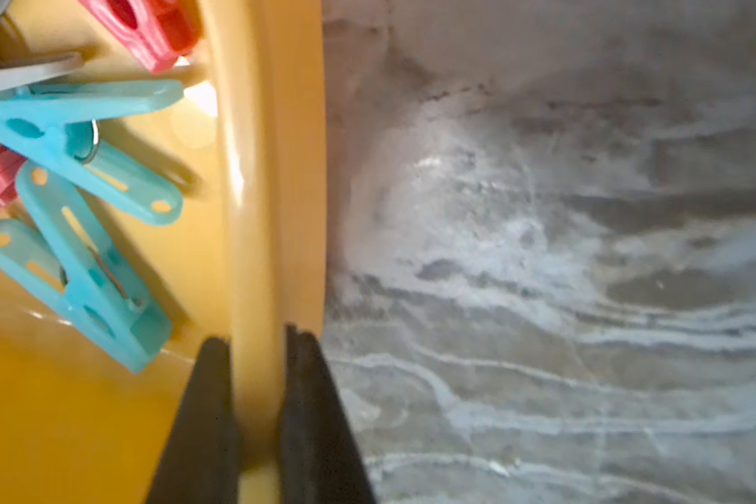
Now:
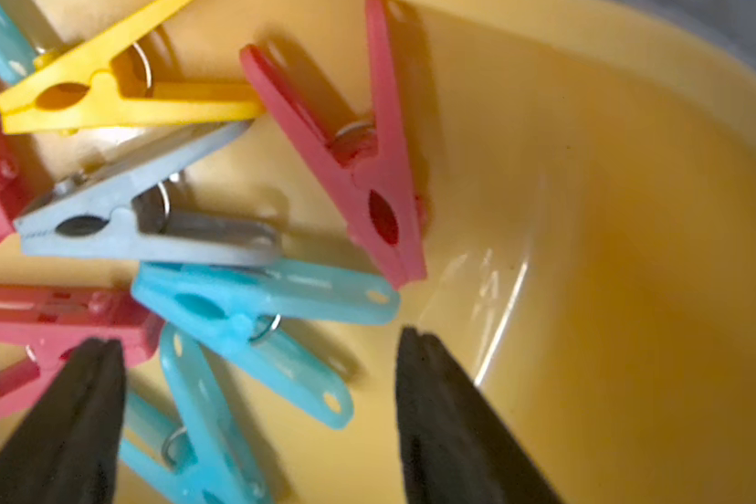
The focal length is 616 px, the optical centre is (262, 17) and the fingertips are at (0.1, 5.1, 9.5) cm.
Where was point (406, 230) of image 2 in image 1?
[138, 10]
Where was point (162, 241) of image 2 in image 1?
out of view
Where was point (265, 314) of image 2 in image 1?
[74, 125]
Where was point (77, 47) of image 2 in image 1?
out of view
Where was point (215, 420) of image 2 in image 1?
[87, 244]
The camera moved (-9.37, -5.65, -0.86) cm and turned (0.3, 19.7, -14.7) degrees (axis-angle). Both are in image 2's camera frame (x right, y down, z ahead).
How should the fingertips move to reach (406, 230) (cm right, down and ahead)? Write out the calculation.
Match in image 1: (138, 10)
Lens distortion: small
Without the rotation = (138, 10) rotated by (-0.3, -19.7, 14.7) degrees = (-100, -53)
Disparity in x = -100 − 406 = -506 px
Pixels from centre = -100 − 262 = -362 px
Depth = (focal length × move right − pixels from centre × move ahead) ÷ disparity = (616 × (-9.37) − (-362) × (-0.86)) ÷ (-506) = (-5771.92 − 311.32) ÷ (-506) = -6083.24 ÷ (-506) = 12.0 cm
Right of the camera ≈ 2.8 cm
Down from the camera ≈ 3.9 cm
From the fingertips = (right, down, depth) − fingertips = (2.8, 3.9, 12.0) − (0.1, 5.1, 9.5) = (2.7, -1.2, 2.5) cm
If I closed now, would that point be between the fingertips? no
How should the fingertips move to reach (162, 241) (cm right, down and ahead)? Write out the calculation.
Match in image 1: out of view, so can't triangulate
Depth by eye ≈ 12.9 cm
Right of the camera ≈ -2.1 cm
Down from the camera ≈ 4.4 cm
From the fingertips = (right, down, depth) − fingertips = (-2.1, 4.4, 12.9) − (0.1, 5.1, 9.5) = (-2.2, -0.7, 3.4) cm
If I closed now, would that point be between the fingertips? no
